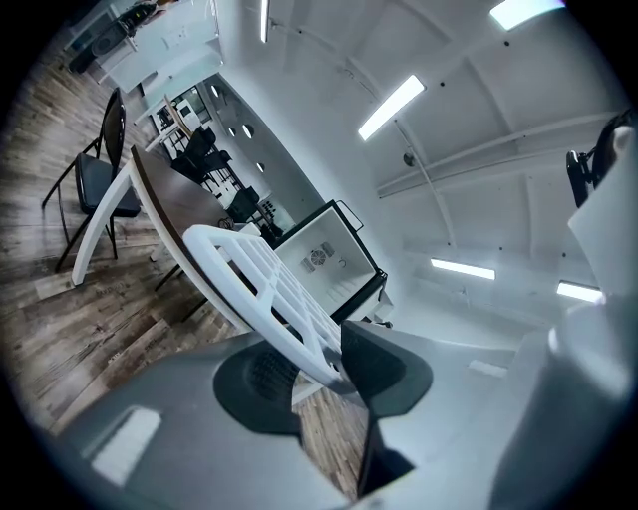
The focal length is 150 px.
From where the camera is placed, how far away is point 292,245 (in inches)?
30.15

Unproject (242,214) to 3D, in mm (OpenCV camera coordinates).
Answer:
(-1306, -624, 2312)

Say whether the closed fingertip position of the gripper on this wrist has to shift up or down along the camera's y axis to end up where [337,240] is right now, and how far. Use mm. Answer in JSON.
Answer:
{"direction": "up", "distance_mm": 113}

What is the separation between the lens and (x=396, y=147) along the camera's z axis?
7.193 ft

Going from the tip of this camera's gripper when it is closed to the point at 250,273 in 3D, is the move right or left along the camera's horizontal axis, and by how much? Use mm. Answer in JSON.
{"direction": "left", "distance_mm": 51}

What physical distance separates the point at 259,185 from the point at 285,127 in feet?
5.389

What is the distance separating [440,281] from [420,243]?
3.531 feet

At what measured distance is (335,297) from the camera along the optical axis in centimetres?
71.3

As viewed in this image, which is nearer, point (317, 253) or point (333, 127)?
point (317, 253)

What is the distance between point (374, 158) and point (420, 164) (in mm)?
1355

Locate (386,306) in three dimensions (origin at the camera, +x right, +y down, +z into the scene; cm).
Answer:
(183.7, 153.6, 388.9)

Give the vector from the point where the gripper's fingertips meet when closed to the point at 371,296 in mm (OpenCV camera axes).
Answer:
(223, 151, 542)

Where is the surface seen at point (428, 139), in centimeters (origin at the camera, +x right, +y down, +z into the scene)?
(159.7, -167.1, 164.1)

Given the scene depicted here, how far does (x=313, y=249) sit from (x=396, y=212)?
310.3 centimetres

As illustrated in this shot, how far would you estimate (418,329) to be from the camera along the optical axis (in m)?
2.801

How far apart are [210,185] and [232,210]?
83.2 cm

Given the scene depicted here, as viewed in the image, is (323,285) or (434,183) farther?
(434,183)

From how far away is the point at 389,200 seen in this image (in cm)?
310.1

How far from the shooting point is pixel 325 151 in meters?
2.805

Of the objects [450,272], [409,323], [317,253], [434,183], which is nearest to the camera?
[317,253]

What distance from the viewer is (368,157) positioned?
9.129 ft

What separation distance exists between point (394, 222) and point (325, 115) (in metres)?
2.936

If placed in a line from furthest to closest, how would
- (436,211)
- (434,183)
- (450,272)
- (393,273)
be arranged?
(393,273), (450,272), (436,211), (434,183)

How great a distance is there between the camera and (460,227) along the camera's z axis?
207.3 centimetres

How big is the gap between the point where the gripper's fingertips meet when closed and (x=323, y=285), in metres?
0.731

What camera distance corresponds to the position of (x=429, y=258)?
2.981 m
